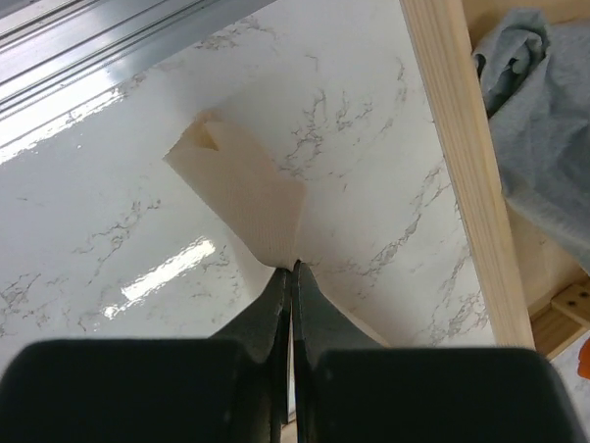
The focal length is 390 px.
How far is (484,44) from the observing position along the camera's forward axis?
11.89 inches

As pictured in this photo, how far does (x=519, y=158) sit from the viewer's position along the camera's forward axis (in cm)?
38.7

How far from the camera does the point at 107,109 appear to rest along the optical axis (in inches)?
10.79

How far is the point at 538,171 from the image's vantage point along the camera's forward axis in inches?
15.83

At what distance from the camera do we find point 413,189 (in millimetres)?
393

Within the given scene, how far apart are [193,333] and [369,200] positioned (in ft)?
0.690

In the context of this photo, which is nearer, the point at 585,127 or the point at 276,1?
the point at 276,1

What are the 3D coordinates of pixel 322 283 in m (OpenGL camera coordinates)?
(0.028, -0.063, -0.389)

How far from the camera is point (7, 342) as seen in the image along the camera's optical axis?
0.983 feet

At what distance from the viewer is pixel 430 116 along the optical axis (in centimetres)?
37.3

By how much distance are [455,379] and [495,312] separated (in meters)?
0.517

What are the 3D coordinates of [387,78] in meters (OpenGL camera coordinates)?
(0.083, 0.128, -0.345)

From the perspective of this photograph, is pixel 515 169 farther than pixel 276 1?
Yes

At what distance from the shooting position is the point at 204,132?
29.0cm

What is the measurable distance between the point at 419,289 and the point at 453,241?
0.219 feet

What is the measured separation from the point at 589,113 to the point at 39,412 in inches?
20.05

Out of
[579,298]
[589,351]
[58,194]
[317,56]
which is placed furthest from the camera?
[579,298]

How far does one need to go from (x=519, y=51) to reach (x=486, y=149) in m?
0.090

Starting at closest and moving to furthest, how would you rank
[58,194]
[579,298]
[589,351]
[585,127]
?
1. [58,194]
2. [589,351]
3. [585,127]
4. [579,298]

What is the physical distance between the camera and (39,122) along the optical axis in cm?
26.8

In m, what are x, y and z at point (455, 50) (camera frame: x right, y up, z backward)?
(0.127, 0.136, -0.303)

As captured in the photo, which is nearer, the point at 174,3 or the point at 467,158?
the point at 174,3

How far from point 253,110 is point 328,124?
0.069m
